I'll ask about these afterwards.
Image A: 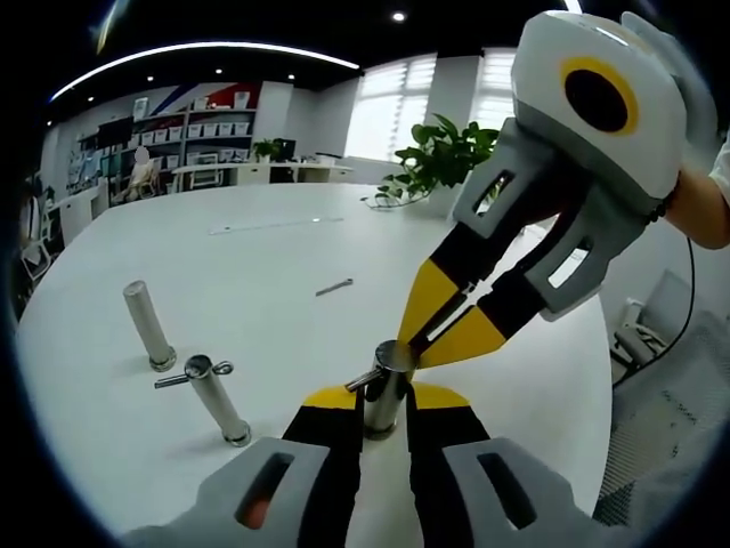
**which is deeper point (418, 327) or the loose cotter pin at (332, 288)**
The loose cotter pin at (332, 288).

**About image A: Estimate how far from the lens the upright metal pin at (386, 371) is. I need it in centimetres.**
9.4 centimetres.

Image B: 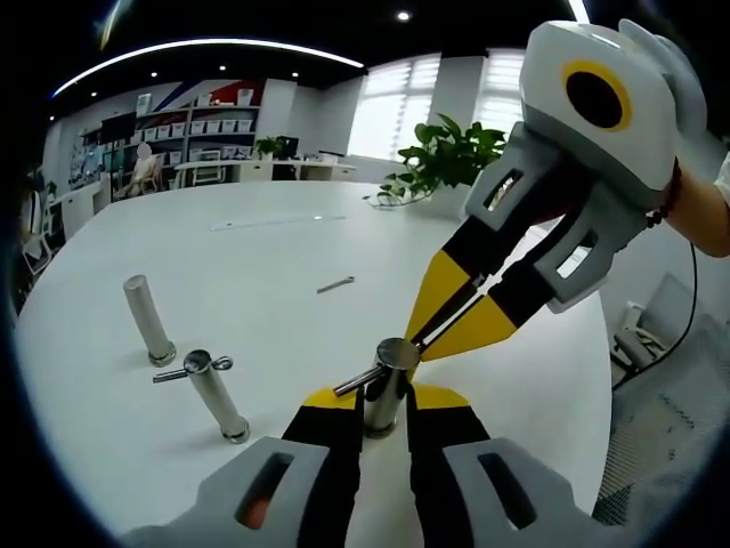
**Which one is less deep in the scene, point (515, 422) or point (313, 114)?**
Point (515, 422).

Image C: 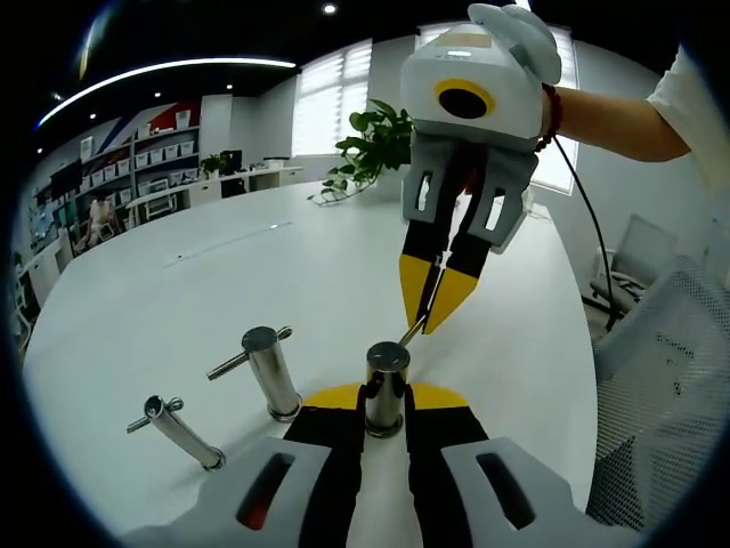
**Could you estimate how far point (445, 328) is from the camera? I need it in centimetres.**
22.3 centimetres.

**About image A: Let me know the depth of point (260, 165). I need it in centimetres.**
231.3 centimetres.

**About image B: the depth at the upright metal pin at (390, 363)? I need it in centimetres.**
9.9 centimetres.

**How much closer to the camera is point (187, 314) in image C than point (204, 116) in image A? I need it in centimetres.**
262.9 centimetres.

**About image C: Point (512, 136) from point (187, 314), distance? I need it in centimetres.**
32.2 centimetres.

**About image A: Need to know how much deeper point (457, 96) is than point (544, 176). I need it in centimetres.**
202.2 centimetres.

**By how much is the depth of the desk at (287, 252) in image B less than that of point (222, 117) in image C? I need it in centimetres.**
298.6 centimetres.

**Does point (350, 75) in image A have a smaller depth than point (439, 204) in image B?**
No.

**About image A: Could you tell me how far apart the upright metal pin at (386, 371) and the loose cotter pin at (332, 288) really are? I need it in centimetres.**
17.8 centimetres.

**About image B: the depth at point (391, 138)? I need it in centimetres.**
309.5 centimetres.

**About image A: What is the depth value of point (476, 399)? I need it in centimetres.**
15.7 centimetres.

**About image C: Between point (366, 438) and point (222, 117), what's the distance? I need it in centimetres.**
567.0 centimetres.

